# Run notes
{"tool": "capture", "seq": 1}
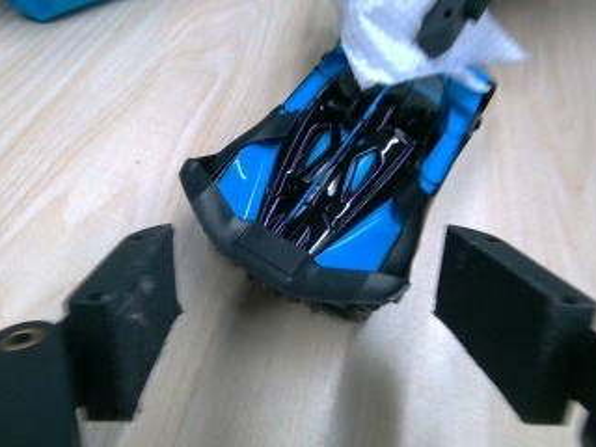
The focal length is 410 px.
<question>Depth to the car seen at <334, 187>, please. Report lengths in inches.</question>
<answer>around 4.8 inches</answer>
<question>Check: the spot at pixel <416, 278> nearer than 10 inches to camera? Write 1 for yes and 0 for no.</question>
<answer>1</answer>
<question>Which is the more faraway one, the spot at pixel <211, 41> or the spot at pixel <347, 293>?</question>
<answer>the spot at pixel <211, 41></answer>
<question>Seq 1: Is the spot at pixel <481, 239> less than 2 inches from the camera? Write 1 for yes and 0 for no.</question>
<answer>0</answer>
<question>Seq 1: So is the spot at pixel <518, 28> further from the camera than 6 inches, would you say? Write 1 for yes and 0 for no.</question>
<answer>1</answer>
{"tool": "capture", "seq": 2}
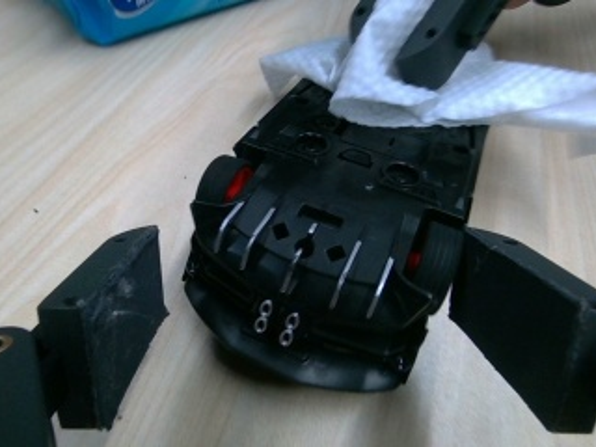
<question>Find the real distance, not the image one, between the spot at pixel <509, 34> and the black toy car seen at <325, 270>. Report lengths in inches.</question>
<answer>around 9.2 inches</answer>
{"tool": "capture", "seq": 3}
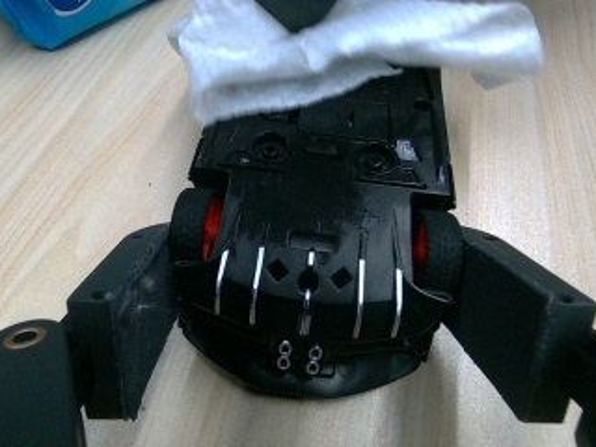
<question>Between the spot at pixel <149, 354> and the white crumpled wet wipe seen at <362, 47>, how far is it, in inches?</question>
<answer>around 3.4 inches</answer>
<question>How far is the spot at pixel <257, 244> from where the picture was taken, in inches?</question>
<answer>around 3.2 inches</answer>
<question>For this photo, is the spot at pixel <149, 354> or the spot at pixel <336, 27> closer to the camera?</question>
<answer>the spot at pixel <149, 354></answer>
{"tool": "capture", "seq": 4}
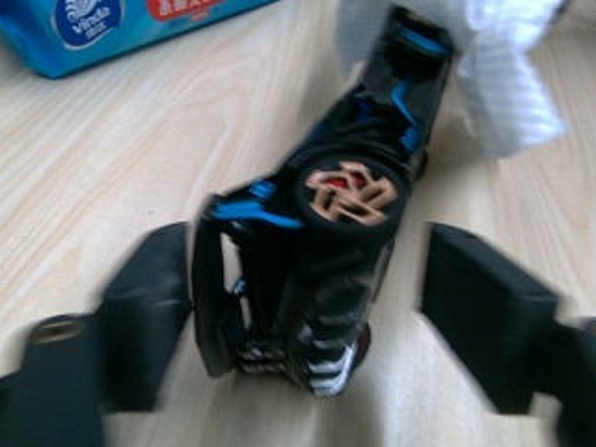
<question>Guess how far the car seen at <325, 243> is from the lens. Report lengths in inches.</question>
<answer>around 2.9 inches</answer>
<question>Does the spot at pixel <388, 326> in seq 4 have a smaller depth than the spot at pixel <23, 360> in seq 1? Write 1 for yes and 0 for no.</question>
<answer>0</answer>
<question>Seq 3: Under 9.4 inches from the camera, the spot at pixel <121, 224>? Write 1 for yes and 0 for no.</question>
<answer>1</answer>
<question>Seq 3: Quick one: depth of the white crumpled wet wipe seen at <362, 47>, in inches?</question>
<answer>around 4.0 inches</answer>
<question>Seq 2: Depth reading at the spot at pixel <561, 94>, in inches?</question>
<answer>around 5.1 inches</answer>
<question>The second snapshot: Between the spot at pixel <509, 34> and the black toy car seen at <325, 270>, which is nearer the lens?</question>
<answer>the black toy car seen at <325, 270></answer>
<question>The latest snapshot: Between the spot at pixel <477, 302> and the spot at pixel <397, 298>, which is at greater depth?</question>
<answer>the spot at pixel <397, 298></answer>
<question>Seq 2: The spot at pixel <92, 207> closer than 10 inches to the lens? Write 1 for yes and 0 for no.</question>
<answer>1</answer>
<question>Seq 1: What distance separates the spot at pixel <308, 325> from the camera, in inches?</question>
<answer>around 5.0 inches</answer>
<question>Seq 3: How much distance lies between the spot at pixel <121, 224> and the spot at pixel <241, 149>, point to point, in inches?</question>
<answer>around 2.5 inches</answer>
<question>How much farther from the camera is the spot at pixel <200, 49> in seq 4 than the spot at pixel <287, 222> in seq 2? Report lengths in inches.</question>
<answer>5.8 inches</answer>
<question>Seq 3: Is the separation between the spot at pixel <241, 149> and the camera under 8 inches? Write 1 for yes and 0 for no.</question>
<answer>1</answer>
